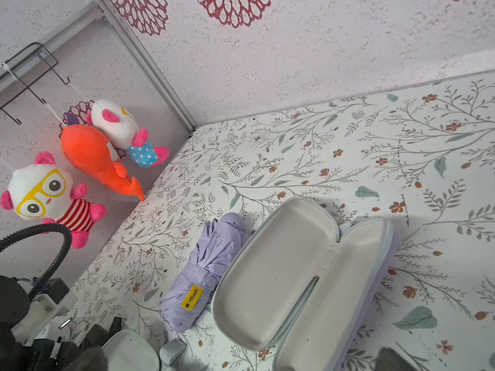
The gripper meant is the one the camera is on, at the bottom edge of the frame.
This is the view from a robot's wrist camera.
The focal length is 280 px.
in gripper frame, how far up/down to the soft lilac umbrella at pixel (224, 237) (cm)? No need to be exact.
down by 12
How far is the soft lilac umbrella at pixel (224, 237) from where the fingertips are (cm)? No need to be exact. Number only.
30
